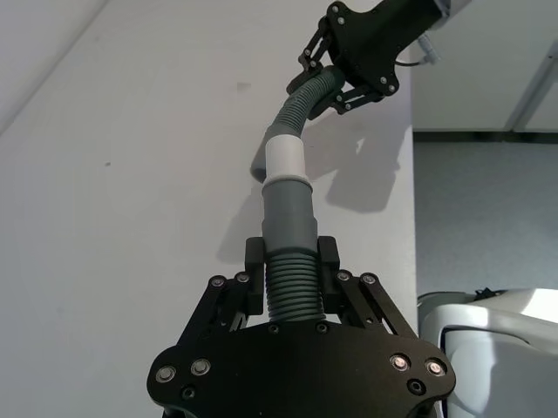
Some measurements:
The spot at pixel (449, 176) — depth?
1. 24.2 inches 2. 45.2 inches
2.
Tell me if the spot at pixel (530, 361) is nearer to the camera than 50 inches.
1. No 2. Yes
2.
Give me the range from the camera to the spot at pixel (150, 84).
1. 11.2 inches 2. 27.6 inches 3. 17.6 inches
3.
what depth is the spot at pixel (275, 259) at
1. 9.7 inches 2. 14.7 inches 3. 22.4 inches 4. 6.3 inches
4.
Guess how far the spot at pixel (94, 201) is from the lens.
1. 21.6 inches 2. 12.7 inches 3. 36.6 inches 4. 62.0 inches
2.
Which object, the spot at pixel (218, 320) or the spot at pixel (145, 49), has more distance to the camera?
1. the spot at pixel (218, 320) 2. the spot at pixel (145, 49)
2.
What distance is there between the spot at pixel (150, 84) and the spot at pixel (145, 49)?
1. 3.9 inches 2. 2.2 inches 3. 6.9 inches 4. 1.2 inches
1.
